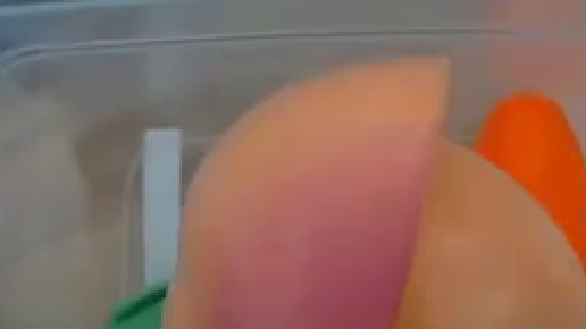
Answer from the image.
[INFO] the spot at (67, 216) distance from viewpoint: 24 centimeters
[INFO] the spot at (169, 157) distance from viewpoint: 23 centimeters
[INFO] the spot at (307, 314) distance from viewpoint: 7 centimeters
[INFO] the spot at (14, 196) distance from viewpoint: 24 centimeters
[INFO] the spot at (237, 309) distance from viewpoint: 7 centimeters
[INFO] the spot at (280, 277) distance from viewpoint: 7 centimeters
